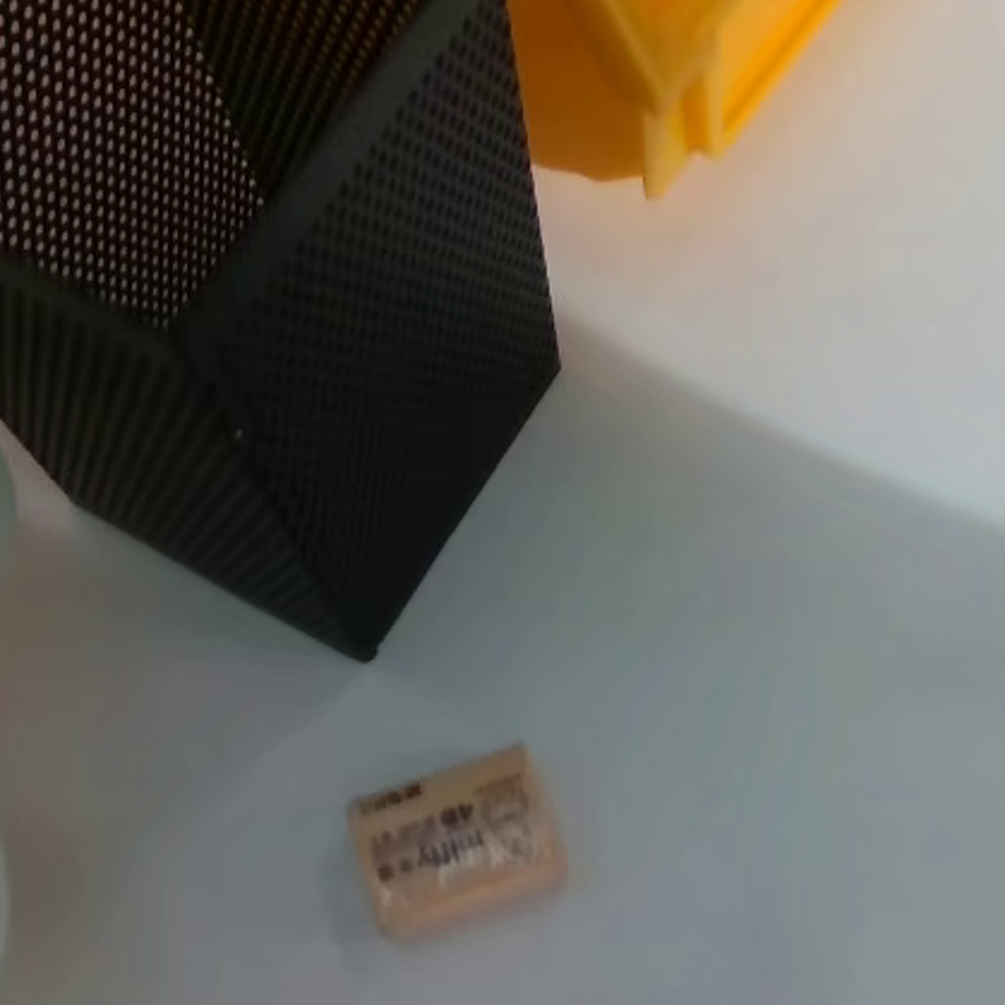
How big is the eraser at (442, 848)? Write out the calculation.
Physical size: about 3.2 cm
Opposite edges: (363, 875), (549, 813)
Size in the image = sqrt((549 - 363)^2 + (875 - 813)^2) = 196 px
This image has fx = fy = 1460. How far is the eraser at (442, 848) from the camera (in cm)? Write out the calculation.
Depth = focal length * physical size / size in the image = 1460 * 3.2 / 196 = 23.8 cm
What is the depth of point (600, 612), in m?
0.267
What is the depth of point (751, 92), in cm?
27.2
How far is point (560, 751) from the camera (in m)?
0.256
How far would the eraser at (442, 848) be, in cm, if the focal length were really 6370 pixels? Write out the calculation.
Depth = focal length * physical size / size in the image = 6370 * 3.2 / 196 = 104.0 cm
